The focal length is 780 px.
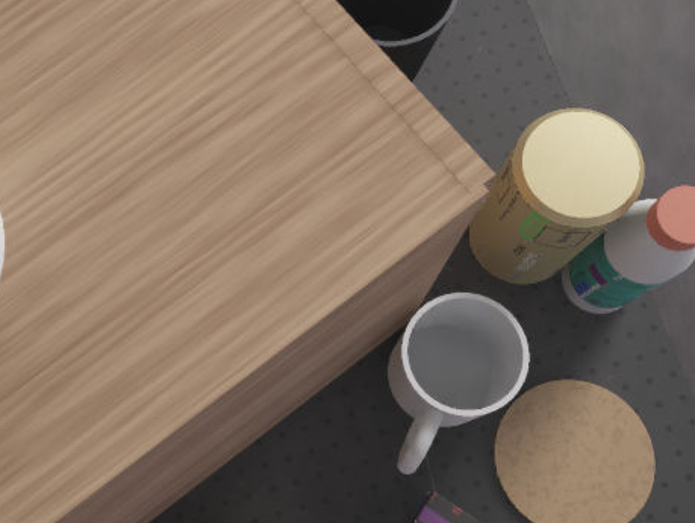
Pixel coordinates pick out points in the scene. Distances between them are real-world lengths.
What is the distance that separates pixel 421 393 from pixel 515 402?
0.335 ft

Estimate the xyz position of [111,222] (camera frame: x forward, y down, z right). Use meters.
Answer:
(0.287, -0.015, -0.089)

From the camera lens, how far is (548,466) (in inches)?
19.38

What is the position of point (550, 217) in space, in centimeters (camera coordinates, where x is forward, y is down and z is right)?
(41.4, -2.2, 10.2)

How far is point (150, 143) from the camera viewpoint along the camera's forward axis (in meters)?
0.30

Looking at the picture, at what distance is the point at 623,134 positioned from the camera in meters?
0.42

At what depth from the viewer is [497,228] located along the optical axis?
469mm

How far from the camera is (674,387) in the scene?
514 millimetres

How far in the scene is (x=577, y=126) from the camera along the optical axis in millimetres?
426

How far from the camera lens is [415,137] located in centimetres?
30.1

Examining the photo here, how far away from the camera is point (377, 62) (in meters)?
0.31
